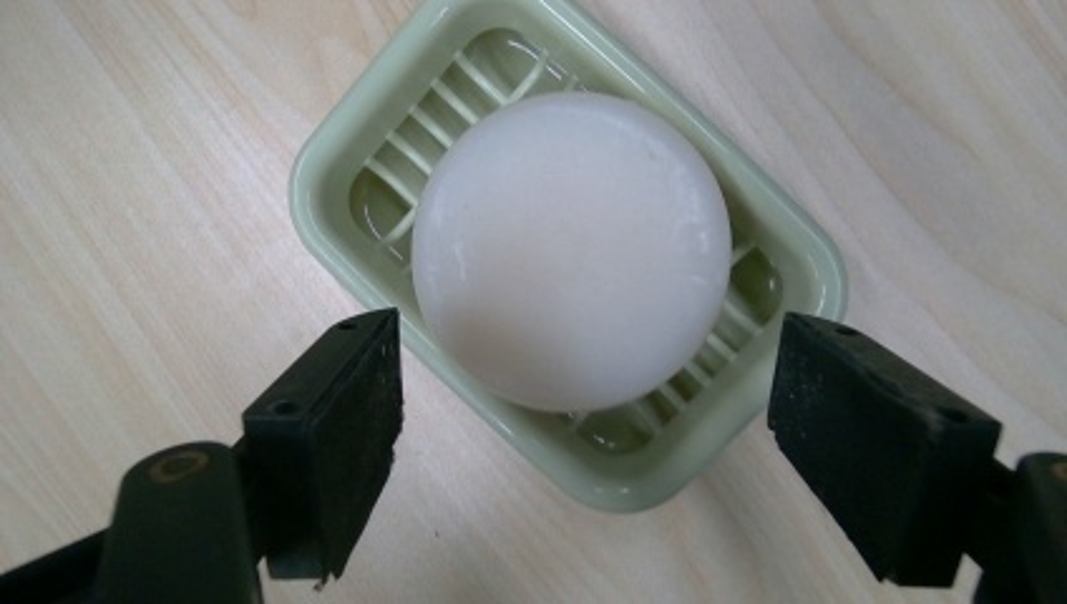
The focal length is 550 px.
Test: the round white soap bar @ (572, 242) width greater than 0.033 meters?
yep
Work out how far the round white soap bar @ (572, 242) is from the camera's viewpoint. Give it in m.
0.105
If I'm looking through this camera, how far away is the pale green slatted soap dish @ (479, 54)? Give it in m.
0.135
